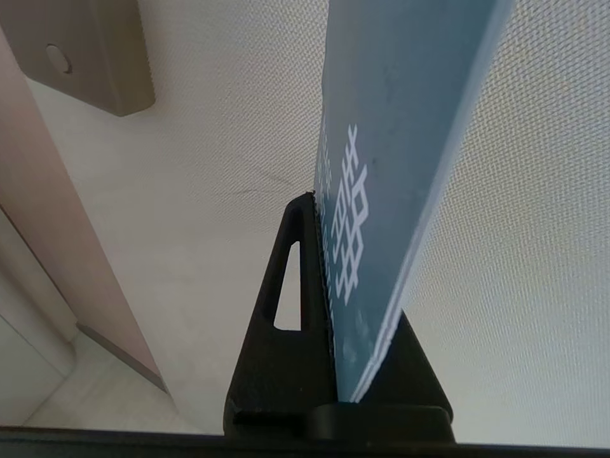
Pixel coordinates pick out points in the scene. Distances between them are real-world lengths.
distance from pixel [582, 173] to pixel [271, 133]: 11.8 centimetres.
spatial distance pixel [547, 388] to pixel [192, 257]: 24.1 centimetres.
3D dist pixel [295, 65] to pixel [4, 369]: 88.3 centimetres.
camera-nearest of pixel [295, 65] and pixel [582, 173]: Pixel [582, 173].
more distant of pixel [271, 133] / pixel [192, 257]: Pixel [192, 257].
depth separation pixel [509, 238] to pixel [547, 388]: 4.9 centimetres.
